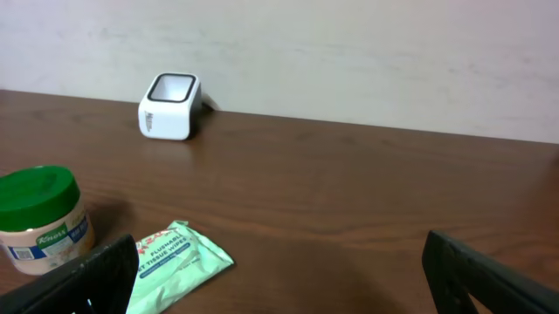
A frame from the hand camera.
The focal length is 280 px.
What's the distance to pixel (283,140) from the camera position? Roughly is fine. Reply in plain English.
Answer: Along the camera's viewing axis, pixel (283,140) is 52 centimeters out.
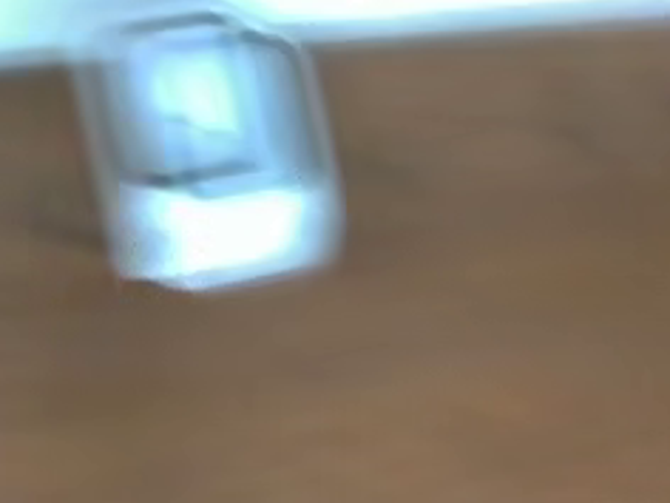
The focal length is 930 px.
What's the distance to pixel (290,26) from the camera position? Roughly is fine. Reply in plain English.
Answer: Along the camera's viewing axis, pixel (290,26) is 59 centimeters out.
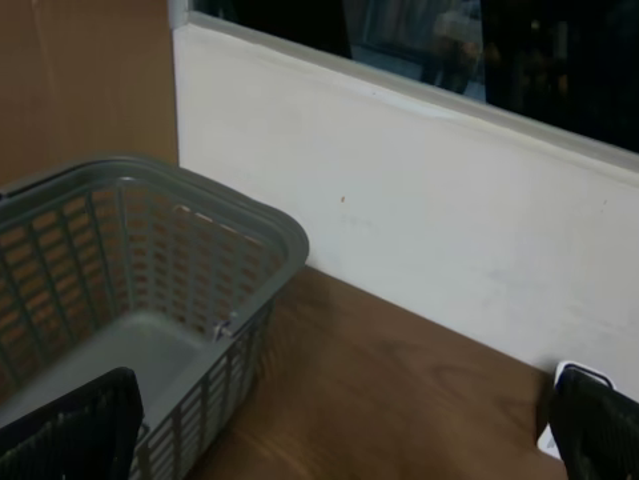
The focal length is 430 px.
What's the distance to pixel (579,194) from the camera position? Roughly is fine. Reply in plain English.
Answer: Along the camera's viewing axis, pixel (579,194) is 55 centimeters out.
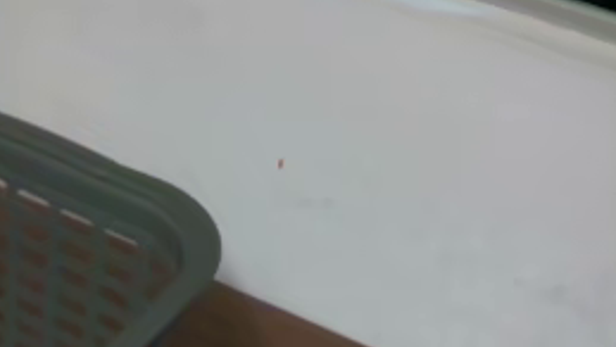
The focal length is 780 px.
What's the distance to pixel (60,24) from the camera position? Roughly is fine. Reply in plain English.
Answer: Along the camera's viewing axis, pixel (60,24) is 76 centimeters out.
